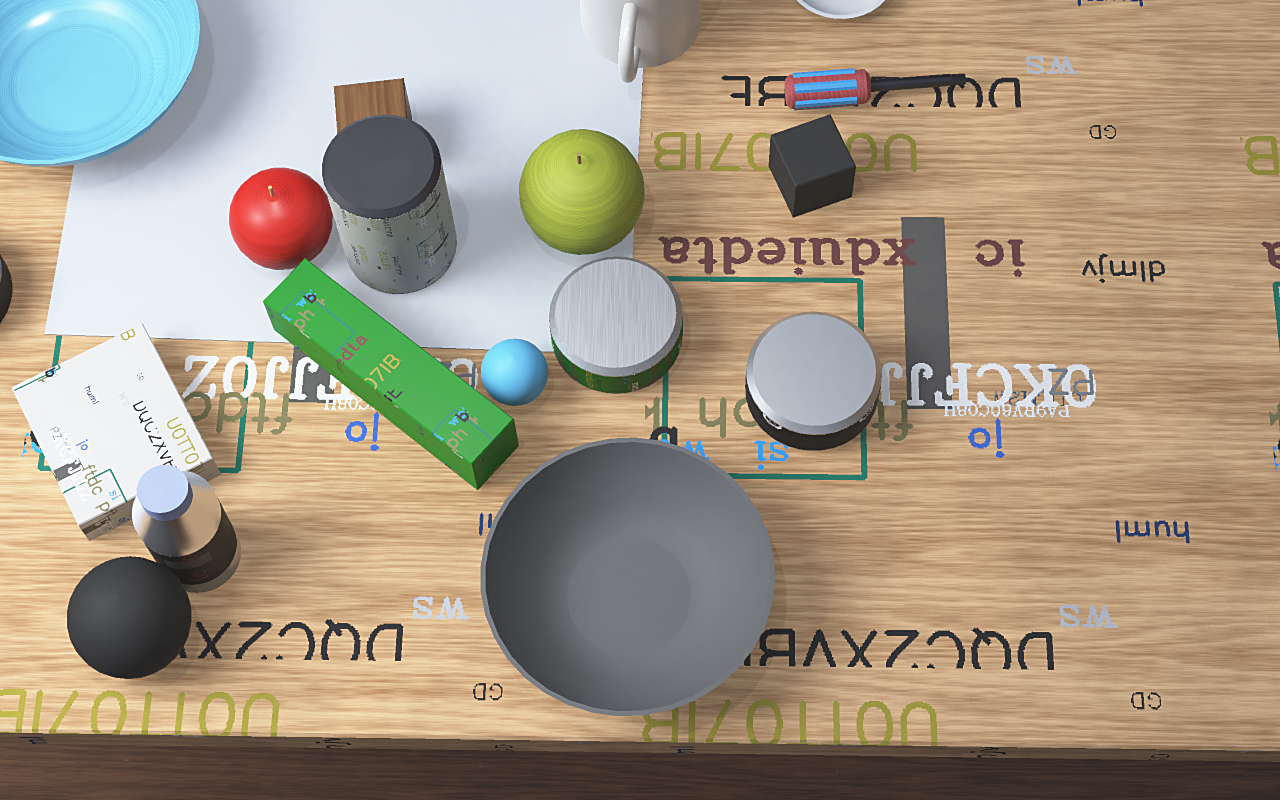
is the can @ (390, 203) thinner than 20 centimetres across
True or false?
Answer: true
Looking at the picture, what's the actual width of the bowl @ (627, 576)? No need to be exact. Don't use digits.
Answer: eighteen centimetres
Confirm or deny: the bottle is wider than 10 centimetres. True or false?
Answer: false
